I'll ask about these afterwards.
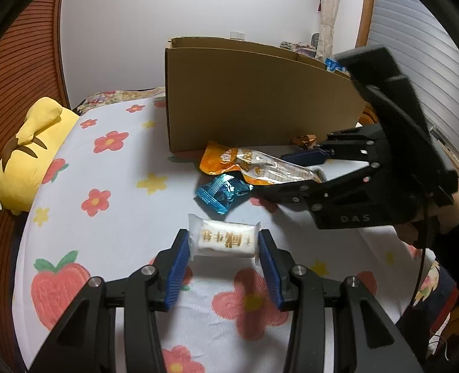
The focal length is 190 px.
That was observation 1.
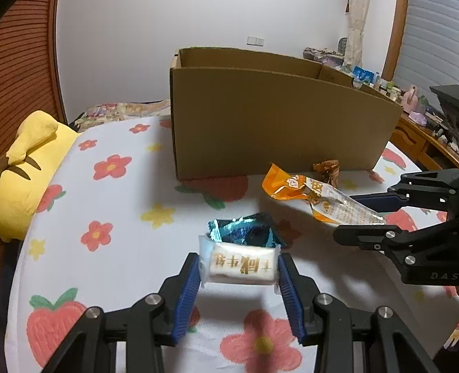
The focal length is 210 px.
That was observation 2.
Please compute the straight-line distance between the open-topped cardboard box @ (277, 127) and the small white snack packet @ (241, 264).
5.7 inches.

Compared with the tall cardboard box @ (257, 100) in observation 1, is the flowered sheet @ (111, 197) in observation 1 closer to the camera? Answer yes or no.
Yes.

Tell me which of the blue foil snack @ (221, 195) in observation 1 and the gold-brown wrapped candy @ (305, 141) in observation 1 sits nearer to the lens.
The blue foil snack.

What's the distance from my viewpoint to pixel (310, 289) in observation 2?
3.1 inches.

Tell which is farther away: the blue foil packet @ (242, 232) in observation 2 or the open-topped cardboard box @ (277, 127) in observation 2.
The open-topped cardboard box.

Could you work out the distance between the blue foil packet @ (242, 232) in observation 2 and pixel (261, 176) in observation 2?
3.8 inches.

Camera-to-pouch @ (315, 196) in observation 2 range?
6.1 inches.

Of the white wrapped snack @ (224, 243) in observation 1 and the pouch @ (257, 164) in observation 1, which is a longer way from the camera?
The pouch.

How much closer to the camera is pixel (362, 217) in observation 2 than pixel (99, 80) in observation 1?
47.8 inches.

